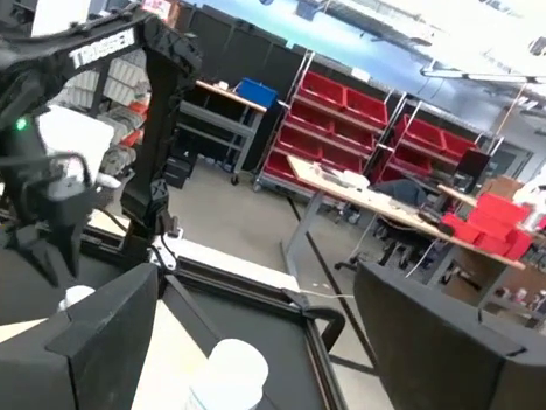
gap fingertips the white bottle at pixel 225,390: 0.161 metres
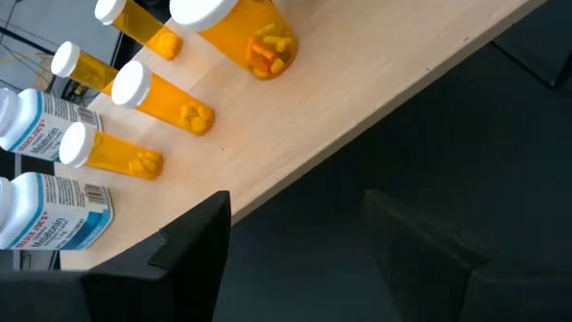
gap fingertips the translucent orange plastic bottle at pixel 93,149: 0.140 metres
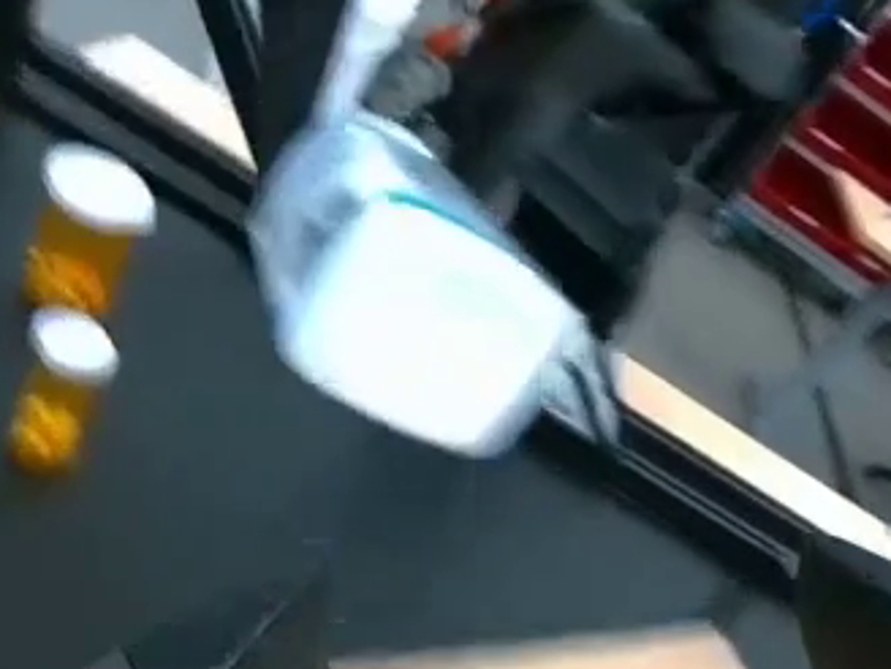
gap fingertips the small round white bottle cap at pixel 99,189: 0.358 metres
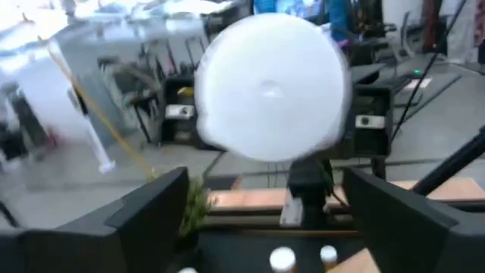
gap fingertips the white-capped bottle at pixel 282,257: 0.388 metres
